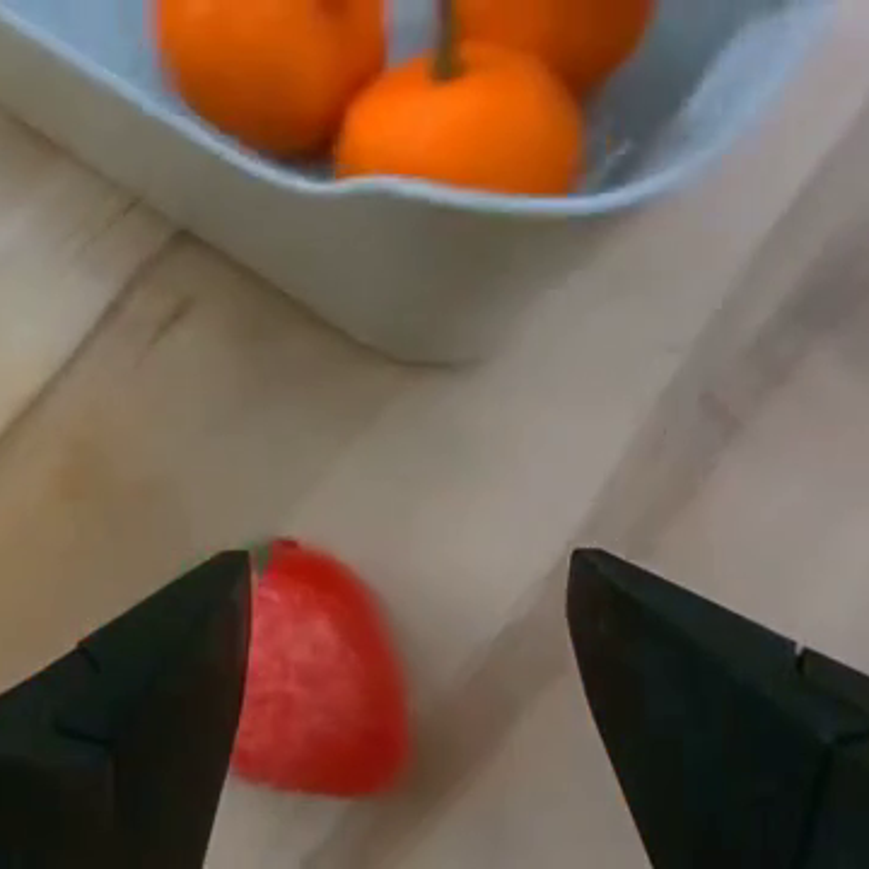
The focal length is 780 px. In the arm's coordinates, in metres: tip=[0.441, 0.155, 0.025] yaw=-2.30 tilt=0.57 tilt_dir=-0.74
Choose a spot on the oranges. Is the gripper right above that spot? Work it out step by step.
Oranges: at (469, 121)
Going straight down, the gripper lands at: (396, 587)
Gap right in the picture ≈ 0.010 m
Gap up in the picture ≈ 0.071 m
Picture right, in the arm's axes = (cos(yaw), sin(yaw)) = (cos(-2.30), sin(-2.30)) = (-0.666, -0.746)
Picture up, in the arm's axes = (-sin(yaw), cos(yaw)) = (0.746, -0.666)
Move = gap right · picture right + gap up · picture up = 0.010 · (-0.666, -0.746) + 0.071 · (0.746, -0.666) = (0.046, -0.055) m
Goal = tip + move = (0.441, 0.155) + (0.046, -0.055) = (0.487, 0.100) m
Length of the move = √(0.046² + (-0.055)²) = 0.072 m
Lined up (within 0.02 m)? 0.072 ≥ 0.02, so no
